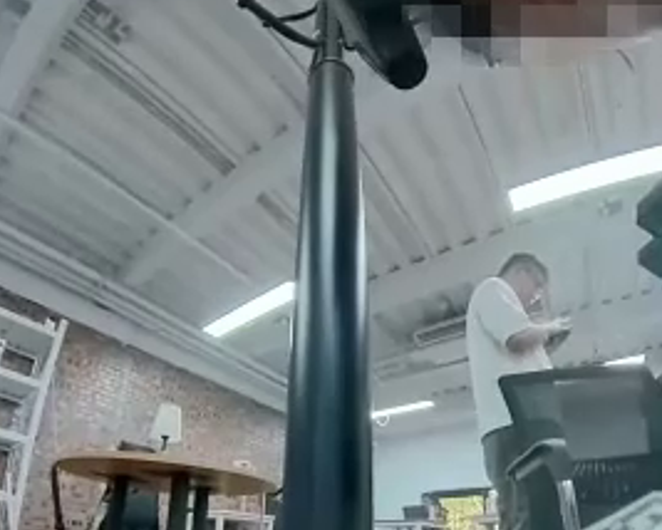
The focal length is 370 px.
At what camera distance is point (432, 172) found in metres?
2.87

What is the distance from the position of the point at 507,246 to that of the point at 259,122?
2.14 metres

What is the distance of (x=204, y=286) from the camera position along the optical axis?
3.75 m

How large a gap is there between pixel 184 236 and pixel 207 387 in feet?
7.01

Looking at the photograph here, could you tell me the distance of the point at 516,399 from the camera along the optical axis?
0.98 metres

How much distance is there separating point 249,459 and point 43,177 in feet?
12.21

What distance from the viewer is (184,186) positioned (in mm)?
2937

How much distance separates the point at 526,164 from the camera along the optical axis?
108.42 inches

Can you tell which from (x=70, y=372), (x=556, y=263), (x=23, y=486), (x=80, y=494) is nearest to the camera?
(x=23, y=486)

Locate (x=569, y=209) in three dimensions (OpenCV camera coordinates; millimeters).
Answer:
(1914, -560, 2964)

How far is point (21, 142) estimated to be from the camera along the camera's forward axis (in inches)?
96.01

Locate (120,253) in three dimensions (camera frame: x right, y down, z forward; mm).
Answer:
(-1992, -208, 3416)

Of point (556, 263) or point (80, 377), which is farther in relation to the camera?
point (556, 263)

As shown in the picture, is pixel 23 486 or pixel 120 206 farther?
pixel 120 206

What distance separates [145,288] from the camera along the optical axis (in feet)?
12.22

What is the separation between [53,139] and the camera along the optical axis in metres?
2.48

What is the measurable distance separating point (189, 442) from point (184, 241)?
2196 mm
